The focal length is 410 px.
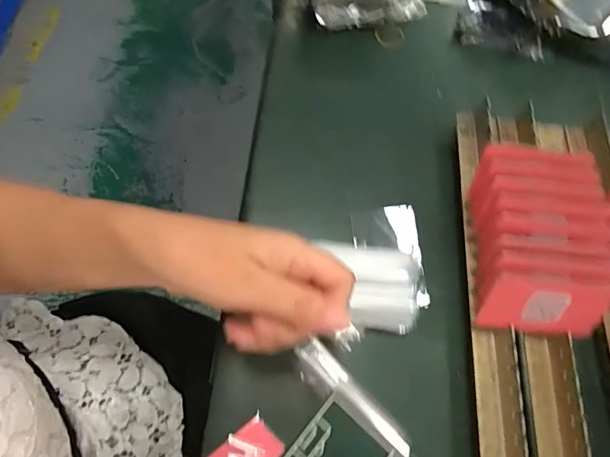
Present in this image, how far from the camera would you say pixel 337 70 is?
44.6cm

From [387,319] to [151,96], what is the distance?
1225mm

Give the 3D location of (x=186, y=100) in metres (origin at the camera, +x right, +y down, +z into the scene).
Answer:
(-0.382, -0.416, 1.339)

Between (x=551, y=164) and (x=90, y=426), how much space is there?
412 millimetres

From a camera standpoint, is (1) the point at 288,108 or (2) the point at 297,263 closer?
(2) the point at 297,263

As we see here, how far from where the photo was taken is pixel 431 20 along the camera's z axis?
0.467 m

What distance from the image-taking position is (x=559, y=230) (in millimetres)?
289

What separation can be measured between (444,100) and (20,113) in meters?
1.437

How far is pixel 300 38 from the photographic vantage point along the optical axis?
464 mm

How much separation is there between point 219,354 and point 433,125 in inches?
11.91

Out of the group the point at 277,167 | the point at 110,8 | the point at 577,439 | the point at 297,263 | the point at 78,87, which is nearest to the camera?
the point at 297,263

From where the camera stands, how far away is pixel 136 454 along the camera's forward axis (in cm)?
36.9

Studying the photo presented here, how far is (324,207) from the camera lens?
389mm

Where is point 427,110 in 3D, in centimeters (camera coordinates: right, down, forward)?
(13.1, -12.7, 43.1)

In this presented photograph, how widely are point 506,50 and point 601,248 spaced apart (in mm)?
281

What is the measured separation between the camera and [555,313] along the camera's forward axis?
0.292 metres

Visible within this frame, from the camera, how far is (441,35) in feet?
1.518

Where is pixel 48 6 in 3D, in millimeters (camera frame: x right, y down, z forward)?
(-855, -745, 1381)

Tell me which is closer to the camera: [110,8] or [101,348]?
[101,348]

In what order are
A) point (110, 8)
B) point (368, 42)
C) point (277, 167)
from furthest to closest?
1. point (110, 8)
2. point (368, 42)
3. point (277, 167)

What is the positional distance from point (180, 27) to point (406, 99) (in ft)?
4.467

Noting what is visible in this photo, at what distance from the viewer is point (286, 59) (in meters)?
0.463

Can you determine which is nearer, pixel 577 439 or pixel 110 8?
pixel 577 439
